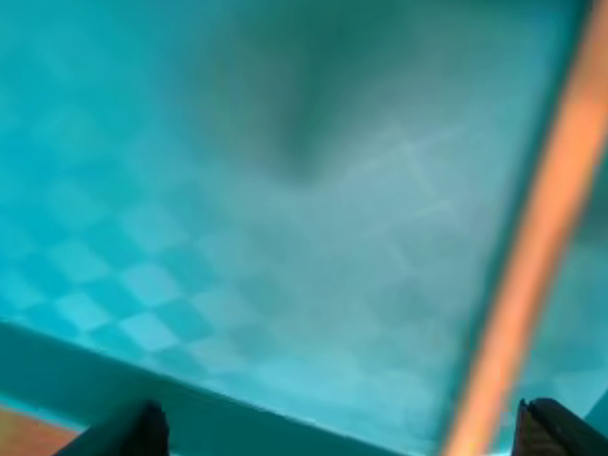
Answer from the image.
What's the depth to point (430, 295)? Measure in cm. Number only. 12.4
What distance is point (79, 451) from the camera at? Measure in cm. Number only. 7.5
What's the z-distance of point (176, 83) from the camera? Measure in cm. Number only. 10.9
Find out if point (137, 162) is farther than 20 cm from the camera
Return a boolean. False
